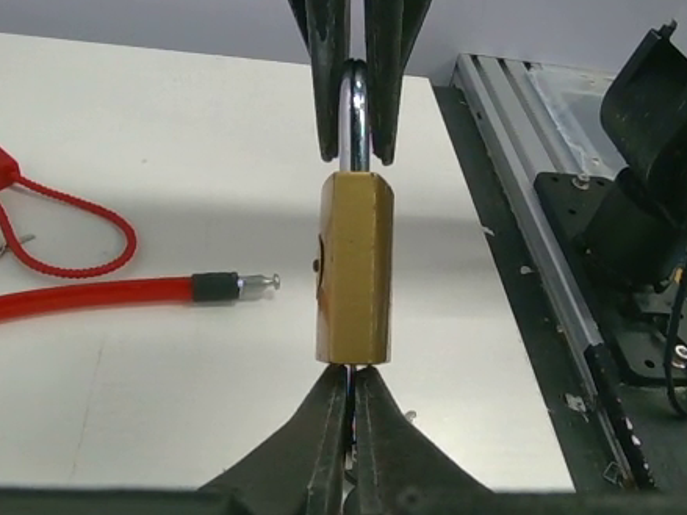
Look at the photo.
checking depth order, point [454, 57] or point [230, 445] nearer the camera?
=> point [230, 445]
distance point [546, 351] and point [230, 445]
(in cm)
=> approximately 21 cm
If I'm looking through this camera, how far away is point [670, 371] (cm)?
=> approximately 34 cm
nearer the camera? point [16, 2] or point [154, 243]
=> point [154, 243]
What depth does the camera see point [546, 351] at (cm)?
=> approximately 38 cm
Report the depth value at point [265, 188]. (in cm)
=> approximately 43 cm
